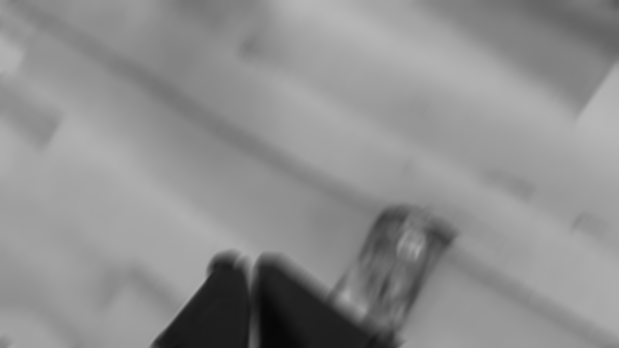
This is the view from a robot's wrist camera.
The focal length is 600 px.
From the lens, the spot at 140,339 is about 327 mm away.
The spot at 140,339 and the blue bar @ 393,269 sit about 149 mm from each other.
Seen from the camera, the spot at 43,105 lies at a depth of 367 mm.
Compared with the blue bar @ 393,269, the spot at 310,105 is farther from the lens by 42 mm.
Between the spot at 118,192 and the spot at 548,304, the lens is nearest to the spot at 548,304.
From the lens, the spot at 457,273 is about 290 mm away.
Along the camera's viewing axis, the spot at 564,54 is 290 mm out.
